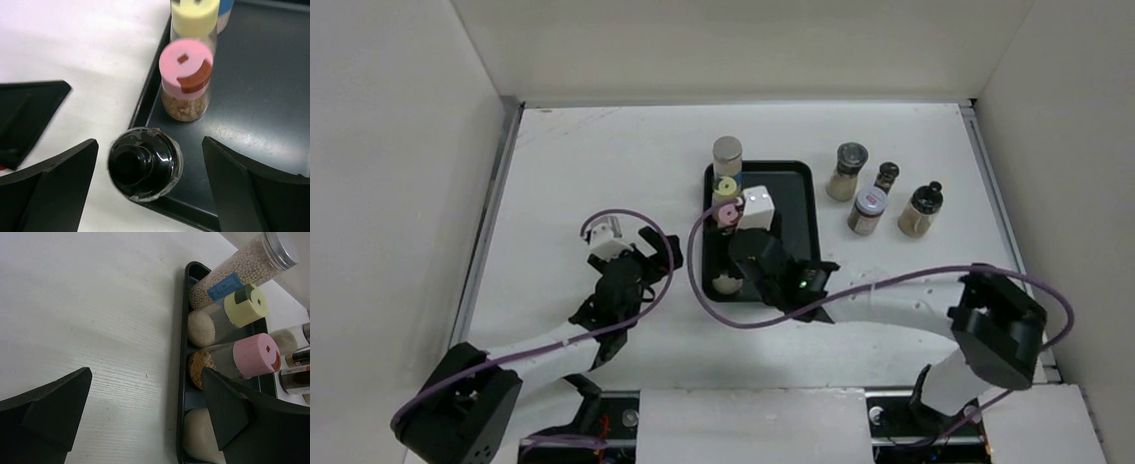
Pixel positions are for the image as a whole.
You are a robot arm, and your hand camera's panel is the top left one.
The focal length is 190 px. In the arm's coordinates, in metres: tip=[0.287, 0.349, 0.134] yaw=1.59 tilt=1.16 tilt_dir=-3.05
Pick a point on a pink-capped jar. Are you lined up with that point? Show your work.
Pink-capped jar: at (186, 72)
Where the gripper would land if lowered straight down: (149, 142)
Offset right in the image ≈ 0.032 m
Offset up in the image ≈ 0.058 m
Image right, in the arm's axes = (cos(yaw), sin(yaw)) = (cos(1.59), sin(1.59)) = (-0.019, 1.000)
Image up, in the arm's axes = (-sin(yaw), cos(yaw)) = (-1.000, -0.019)
Move = offset right × image right + offset up × image up = 0.032 × (-0.019, 1.000) + 0.058 × (-1.000, -0.019) = (-0.059, 0.031) m
New position = tip + move = (0.287, 0.349) + (-0.059, 0.031) = (0.228, 0.380) m
Length of the move = √((-0.059)² + 0.031²) = 0.067 m
Lined up (within 0.02 m)? 0.067 ≥ 0.02, so no
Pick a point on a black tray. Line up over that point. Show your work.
Black tray: at (261, 96)
Where the gripper would land if lowered straight down: (149, 142)
Offset right in the image ≈ 0.130 m
Offset up in the image ≈ 0.072 m
Image right, in the arm's axes = (cos(yaw), sin(yaw)) = (cos(1.59), sin(1.59)) = (-0.019, 1.000)
Image up, in the arm's axes = (-sin(yaw), cos(yaw)) = (-1.000, -0.019)
Move = offset right × image right + offset up × image up = 0.130 × (-0.019, 1.000) + 0.072 × (-1.000, -0.019) = (-0.074, 0.129) m
New position = tip + move = (0.287, 0.349) + (-0.074, 0.129) = (0.213, 0.478) m
Length of the move = √((-0.074)² + 0.129²) = 0.149 m
Lined up already (within 0.02 m)? 0.149 ≥ 0.02, so no
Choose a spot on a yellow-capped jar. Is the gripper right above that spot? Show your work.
Yellow-capped jar: at (194, 14)
Where the gripper would land if lowered straight down: (149, 142)
Offset right in the image ≈ 0.043 m
Offset up in the image ≈ 0.115 m
Image right, in the arm's axes = (cos(yaw), sin(yaw)) = (cos(1.59), sin(1.59)) = (-0.019, 1.000)
Image up, in the arm's axes = (-sin(yaw), cos(yaw)) = (-1.000, -0.019)
Move = offset right × image right + offset up × image up = 0.043 × (-0.019, 1.000) + 0.115 × (-1.000, -0.019) = (-0.116, 0.041) m
New position = tip + move = (0.287, 0.349) + (-0.116, 0.041) = (0.171, 0.390) m
Length of the move = √((-0.116)² + 0.041²) = 0.123 m
Lined up (within 0.02 m)? 0.123 ≥ 0.02, so no
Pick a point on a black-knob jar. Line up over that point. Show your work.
Black-knob jar: at (144, 169)
Where the gripper would land if lowered straight down: (149, 142)
Offset right in the image ≈ 0.001 m
Offset up in the image ≈ -0.021 m
Image right, in the arm's axes = (cos(yaw), sin(yaw)) = (cos(1.59), sin(1.59)) = (-0.019, 1.000)
Image up, in the arm's axes = (-sin(yaw), cos(yaw)) = (-1.000, -0.019)
Move = offset right × image right + offset up × image up = 0.001 × (-0.019, 1.000) + (-0.021) × (-1.000, -0.019) = (0.021, 0.001) m
New position = tip + move = (0.287, 0.349) + (0.021, 0.001) = (0.308, 0.350) m
Length of the move = √(0.021² + 0.001²) = 0.021 m
Lined up already (within 0.02 m)? 0.021 ≥ 0.02, so no
